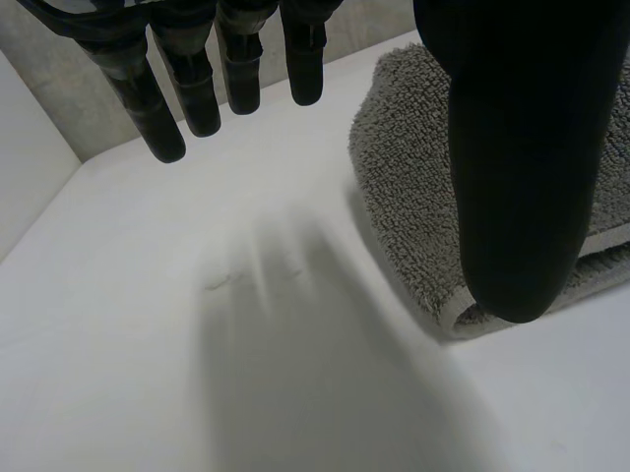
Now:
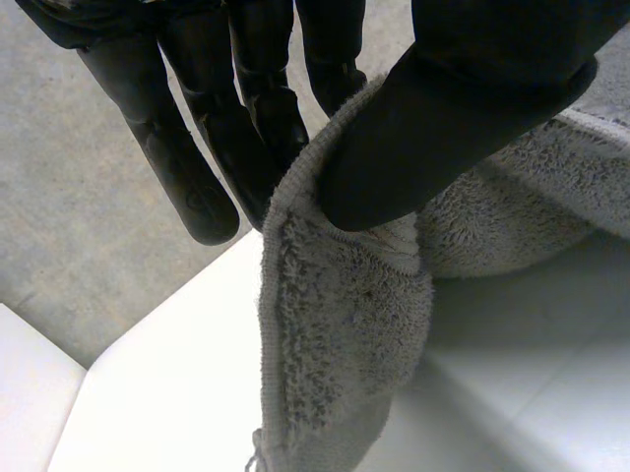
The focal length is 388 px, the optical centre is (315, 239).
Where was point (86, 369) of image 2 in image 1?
[81, 162]
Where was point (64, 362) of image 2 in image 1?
[65, 149]
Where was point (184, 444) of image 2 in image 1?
[147, 207]
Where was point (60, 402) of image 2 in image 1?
[58, 175]
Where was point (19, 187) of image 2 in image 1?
out of view
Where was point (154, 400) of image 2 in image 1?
[132, 185]
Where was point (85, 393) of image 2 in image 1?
[78, 176]
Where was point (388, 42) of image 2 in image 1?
out of view
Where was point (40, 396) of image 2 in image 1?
[43, 164]
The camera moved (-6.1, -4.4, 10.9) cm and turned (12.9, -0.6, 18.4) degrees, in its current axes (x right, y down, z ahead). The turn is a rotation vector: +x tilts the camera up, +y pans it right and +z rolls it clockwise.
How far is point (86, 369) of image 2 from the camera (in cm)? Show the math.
Same point in image 1: (81, 162)
Lens distortion: small
Corrected for the turn = (81, 162) rotated by (-12.9, 0.6, -18.4) degrees = (88, 326)
Parallax in y = 326 - 369 = -43 px
Pixels from centre = 326 - 239 = 87 px
Depth = (focal length * move down - pixels from centre * move ahead) / parallax = (388 * (-4.4) - 87 * 10.9) / (-43) = (-1707.2 - 948.3) / (-43) = -2655.5 / (-43) = 61.8 cm
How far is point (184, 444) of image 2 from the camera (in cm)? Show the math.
Same point in image 1: (147, 207)
Lens distortion: small
Corrected for the turn = (147, 207) rotated by (-12.9, 0.6, -18.4) degrees = (161, 349)
Parallax in y = 349 - 444 = -95 px
Pixels from centre = 349 - 239 = 110 px
Depth = (focal length * move down - pixels from centre * move ahead) / parallax = (388 * (-4.4) - 110 * 10.9) / (-95) = (-1707.2 - 1199) / (-95) = -2906.2 / (-95) = 30.6 cm
